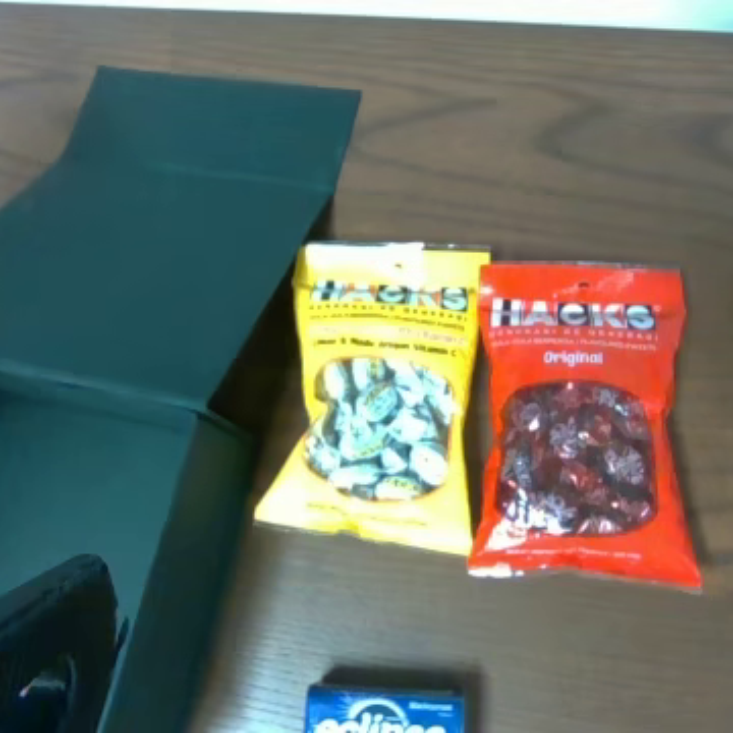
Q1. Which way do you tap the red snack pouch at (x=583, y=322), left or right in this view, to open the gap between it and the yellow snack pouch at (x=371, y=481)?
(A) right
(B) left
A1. A

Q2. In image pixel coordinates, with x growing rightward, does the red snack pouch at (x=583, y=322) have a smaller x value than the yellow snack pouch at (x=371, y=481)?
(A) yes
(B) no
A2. B

